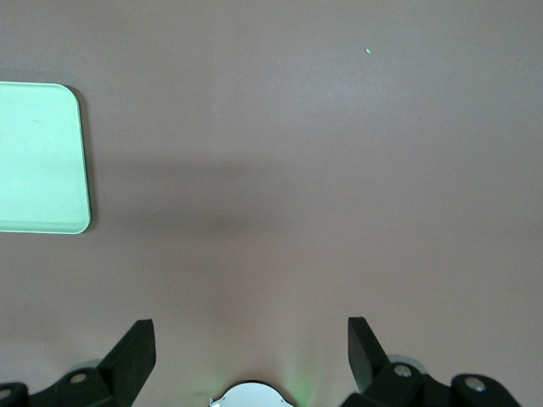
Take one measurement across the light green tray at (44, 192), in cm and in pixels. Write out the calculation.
True span ≈ 27.0 cm
Opposite edges: (44, 84), (44, 232)
Apparent span = 232 - 84 = 148 px
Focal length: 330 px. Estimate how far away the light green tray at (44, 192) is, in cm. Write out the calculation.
Distance = focal length × true span / apparent span = 330 × 27.0 / 148 = 60.2 cm
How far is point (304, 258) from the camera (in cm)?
62.7
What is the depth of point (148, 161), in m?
0.583
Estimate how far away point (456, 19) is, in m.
0.516
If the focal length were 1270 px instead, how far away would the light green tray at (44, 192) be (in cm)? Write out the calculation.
Distance = focal length × true span / apparent span = 1270 × 27.0 / 148 = 231.7 cm
